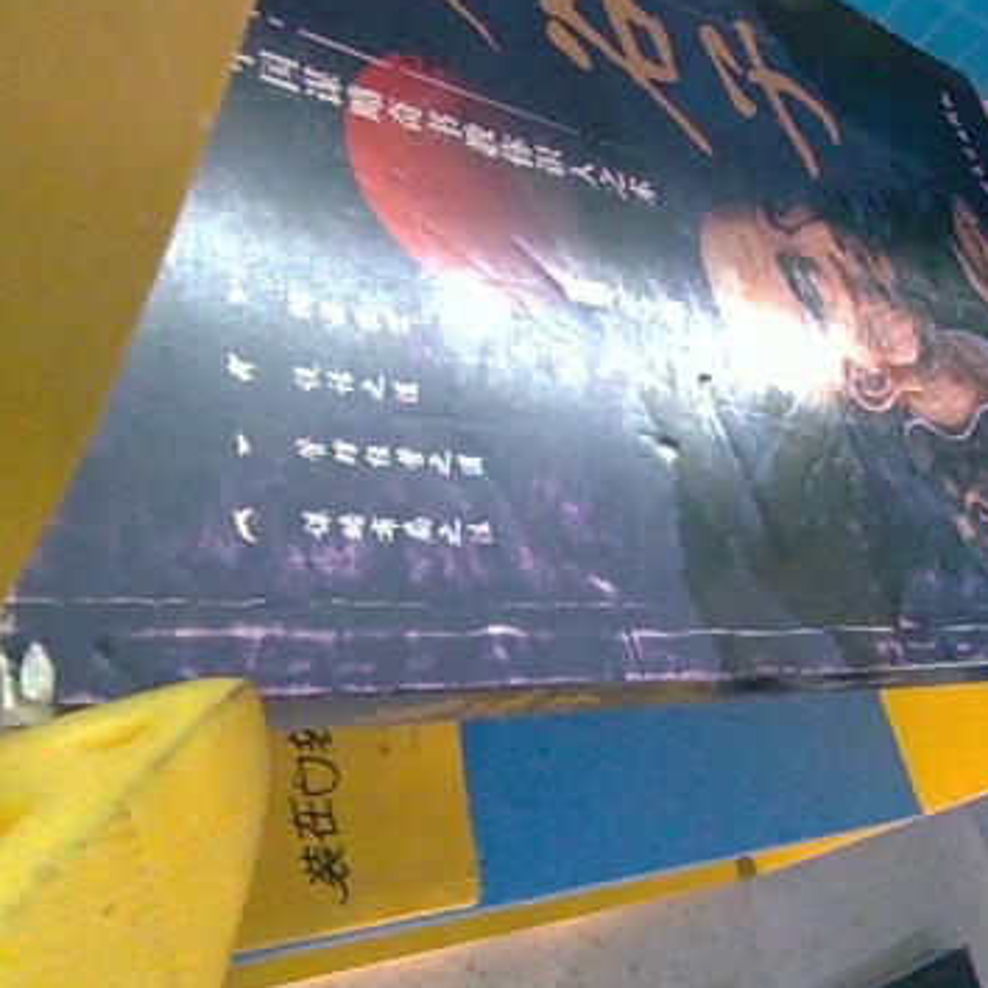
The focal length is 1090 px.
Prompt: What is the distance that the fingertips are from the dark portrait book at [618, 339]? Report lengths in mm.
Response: 59 millimeters.

